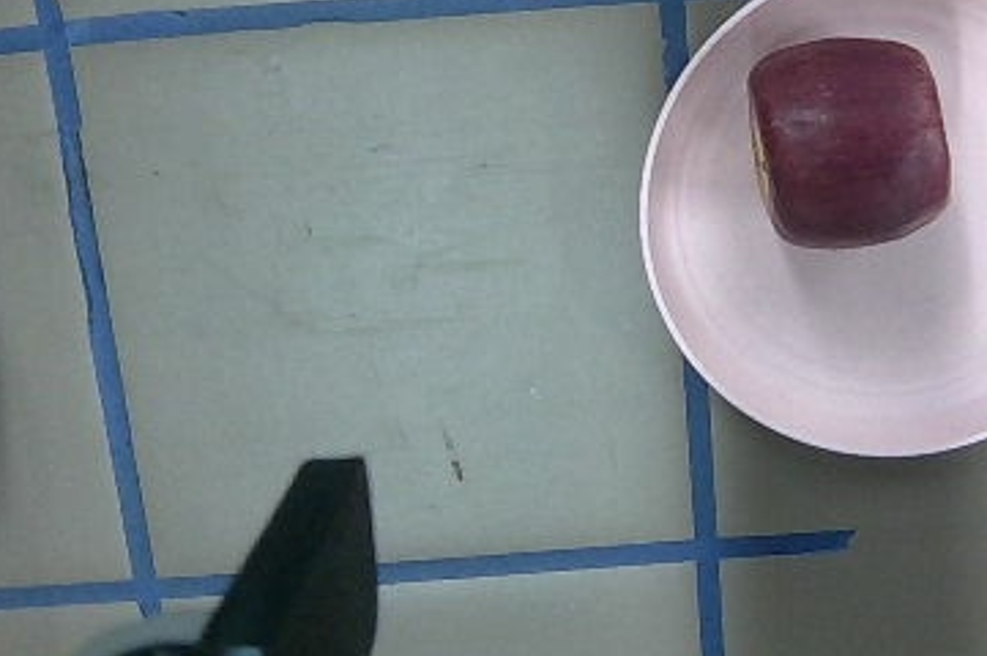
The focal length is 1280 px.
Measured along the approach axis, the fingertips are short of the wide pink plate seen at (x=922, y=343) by 35cm.
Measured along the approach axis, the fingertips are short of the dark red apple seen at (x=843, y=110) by 27cm.
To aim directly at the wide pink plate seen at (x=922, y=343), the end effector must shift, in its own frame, down.
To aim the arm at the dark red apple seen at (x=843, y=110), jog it 4cm to the right and 0cm up.
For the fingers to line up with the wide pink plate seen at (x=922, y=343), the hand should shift 9cm to the right.
